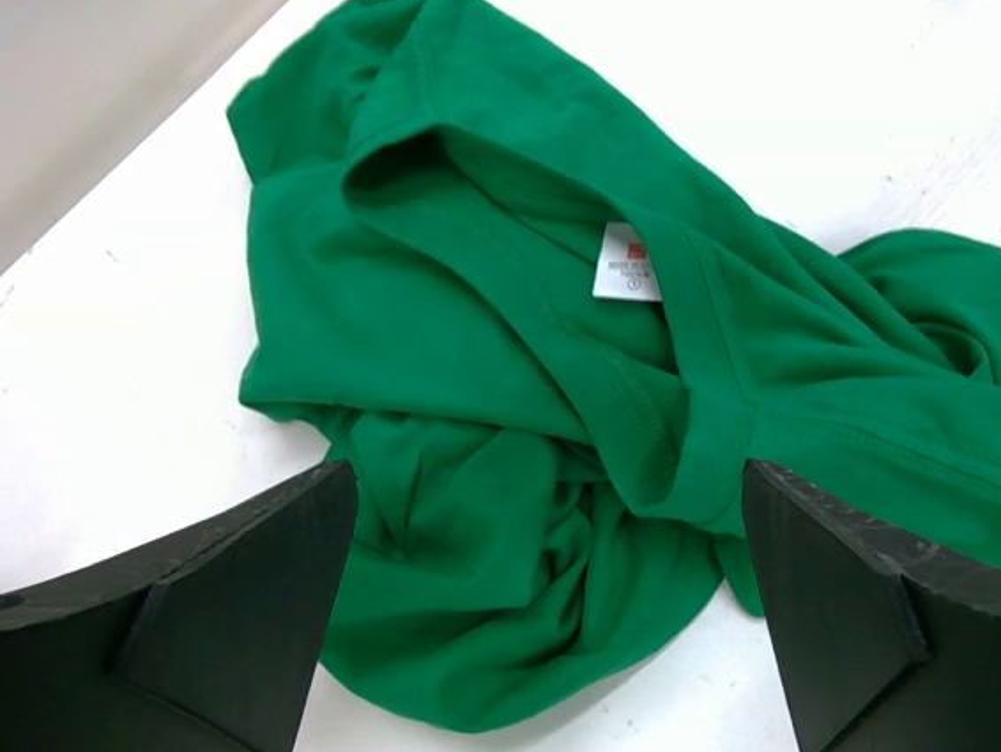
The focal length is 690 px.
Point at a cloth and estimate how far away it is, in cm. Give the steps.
Location: (549, 437)
Opposite edges: (241, 399), (986, 244)
Size in pixels = sqrt((986 - 241)^2 + (399 - 244)^2) = 761 px
Real size: about 30.4 cm
Distance from the camera = focal length * real size / size in pixels = 690 * 30.4 / 761 = 27.6 cm
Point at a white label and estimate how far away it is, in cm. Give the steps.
Location: (626, 278)
Opposite edges: (598, 261), (651, 261)
Size in pixels = 651 - 598 = 53 px
Real size: about 2.1 cm
Distance from the camera = focal length * real size / size in pixels = 690 * 2.1 / 53 = 27.3 cm
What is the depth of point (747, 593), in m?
0.253
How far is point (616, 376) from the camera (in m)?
0.250
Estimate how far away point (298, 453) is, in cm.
34.0
